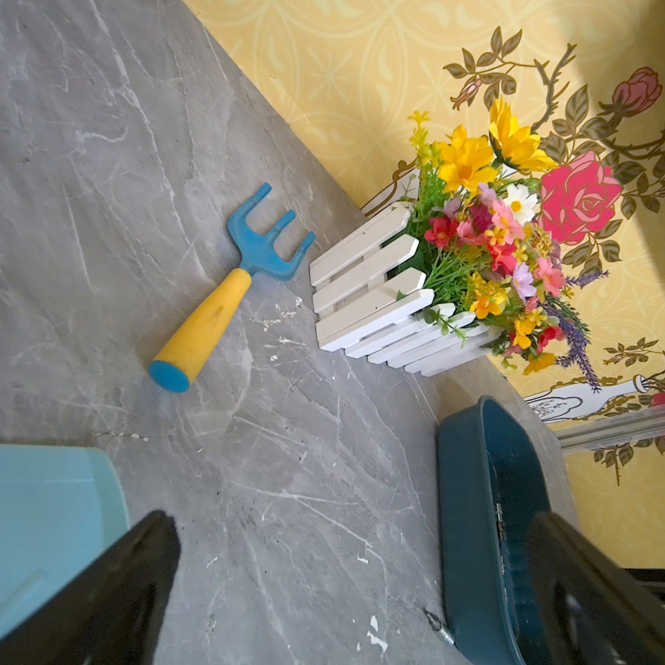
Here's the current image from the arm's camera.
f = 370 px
For alignment with the dark teal storage box seen at <490, 608>, how should the TCP move sideways and vertically in the tool frame (mm)? Return JSON. Count right and up as positive.

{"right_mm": 117, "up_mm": -243}

By how much should the gripper move forward to bring its tips level with the dark teal storage box seen at <490, 608> (mm)? Return JSON.

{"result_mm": 109}

How far must you still advance to be level with the yellow handle seen at <179, 361> (mm)? Return JSON.

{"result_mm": 120}

what sideways move puts the gripper in line with the yellow handle seen at <179, 361> (mm)? Return JSON. Count right as positive.

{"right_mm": -97}

